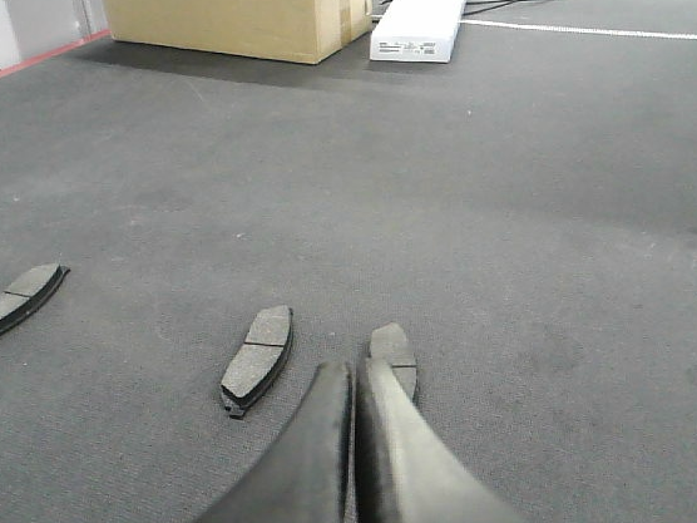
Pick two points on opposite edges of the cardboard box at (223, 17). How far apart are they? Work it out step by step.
Physical span: about 50.6 cm
Edge pixels: (108, 17), (370, 17)
Span in the image = 370 - 108 = 262 px
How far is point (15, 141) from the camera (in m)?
0.841
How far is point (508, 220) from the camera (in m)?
0.638
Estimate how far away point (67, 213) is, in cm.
67.4
